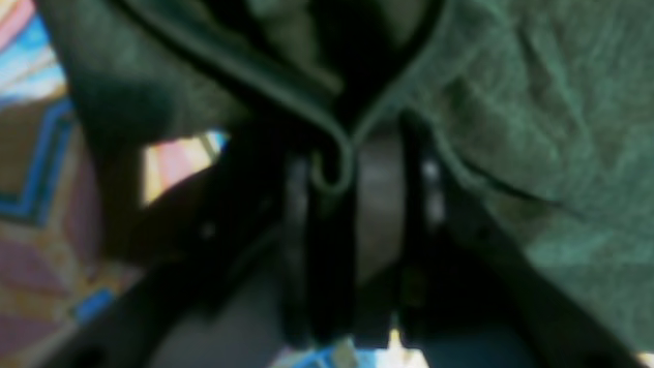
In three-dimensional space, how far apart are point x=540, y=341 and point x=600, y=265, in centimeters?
About 7.4 cm
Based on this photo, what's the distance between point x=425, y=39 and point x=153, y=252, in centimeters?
About 6.7 cm
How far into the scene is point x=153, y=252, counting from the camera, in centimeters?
About 10.8 cm
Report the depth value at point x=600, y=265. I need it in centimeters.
About 12.7 cm
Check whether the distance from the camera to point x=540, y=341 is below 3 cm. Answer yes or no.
No
